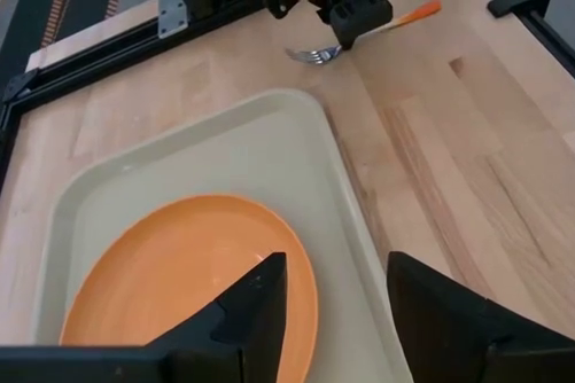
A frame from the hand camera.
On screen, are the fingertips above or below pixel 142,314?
The fingertips appear above pixel 142,314 in the photo.
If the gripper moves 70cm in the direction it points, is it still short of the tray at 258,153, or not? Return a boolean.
false
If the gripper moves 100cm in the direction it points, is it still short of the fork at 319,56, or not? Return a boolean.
false
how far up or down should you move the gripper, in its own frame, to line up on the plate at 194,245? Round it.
Move the gripper 0.11m down.
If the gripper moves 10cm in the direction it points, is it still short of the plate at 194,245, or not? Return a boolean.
true
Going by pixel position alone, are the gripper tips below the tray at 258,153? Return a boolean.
True.
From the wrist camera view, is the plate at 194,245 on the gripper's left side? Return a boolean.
true
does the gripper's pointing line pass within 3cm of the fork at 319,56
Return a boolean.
false
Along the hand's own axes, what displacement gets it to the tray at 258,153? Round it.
Move the gripper 0.07m to the left, 0.03m down and 0.34m forward.
